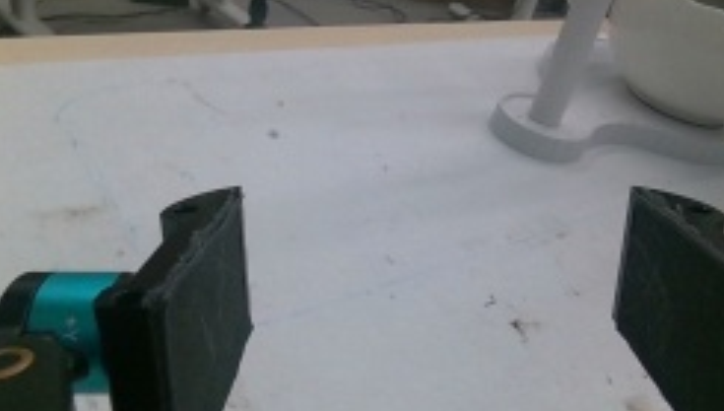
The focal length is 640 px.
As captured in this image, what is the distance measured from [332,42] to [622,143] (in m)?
0.203

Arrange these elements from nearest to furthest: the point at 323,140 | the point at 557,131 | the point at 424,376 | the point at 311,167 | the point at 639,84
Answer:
the point at 424,376
the point at 311,167
the point at 323,140
the point at 557,131
the point at 639,84

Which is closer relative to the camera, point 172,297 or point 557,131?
point 172,297

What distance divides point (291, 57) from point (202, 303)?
0.343 meters

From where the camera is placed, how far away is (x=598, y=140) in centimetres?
39.7

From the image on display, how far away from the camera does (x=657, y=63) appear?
40.6 centimetres

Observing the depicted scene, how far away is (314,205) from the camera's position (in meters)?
0.287

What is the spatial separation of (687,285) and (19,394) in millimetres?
84

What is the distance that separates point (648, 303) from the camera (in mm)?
101

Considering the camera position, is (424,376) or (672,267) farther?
(424,376)

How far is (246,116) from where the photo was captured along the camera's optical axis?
339 mm

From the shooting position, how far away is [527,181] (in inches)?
13.57

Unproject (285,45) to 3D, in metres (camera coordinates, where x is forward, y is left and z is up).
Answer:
(0.421, 0.050, 0.103)

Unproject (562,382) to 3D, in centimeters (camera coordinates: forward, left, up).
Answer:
(23.1, -7.4, -6.5)

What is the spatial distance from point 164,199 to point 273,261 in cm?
5.6

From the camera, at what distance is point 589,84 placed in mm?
444

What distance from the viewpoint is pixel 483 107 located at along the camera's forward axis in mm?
410

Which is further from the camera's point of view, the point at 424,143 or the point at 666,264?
the point at 424,143

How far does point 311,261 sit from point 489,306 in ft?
0.242

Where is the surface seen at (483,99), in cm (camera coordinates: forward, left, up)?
(42.1, -7.9, 6.9)

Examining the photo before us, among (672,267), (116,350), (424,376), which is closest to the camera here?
(116,350)

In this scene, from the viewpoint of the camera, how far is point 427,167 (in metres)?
0.336

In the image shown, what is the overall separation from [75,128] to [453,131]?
0.200m
